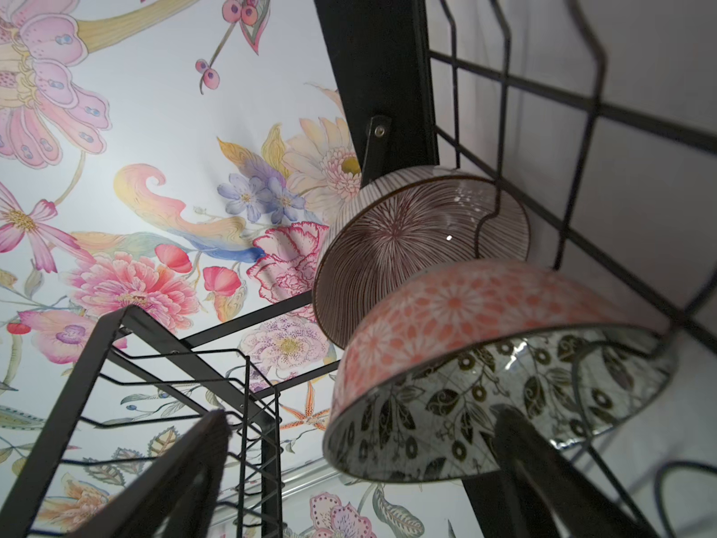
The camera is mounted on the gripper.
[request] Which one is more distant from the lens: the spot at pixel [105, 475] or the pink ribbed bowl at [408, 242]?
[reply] The spot at pixel [105, 475]
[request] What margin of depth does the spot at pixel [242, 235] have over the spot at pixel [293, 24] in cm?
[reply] 9.6 centimeters
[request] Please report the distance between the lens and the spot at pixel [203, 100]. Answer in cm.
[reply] 23.8 centimeters
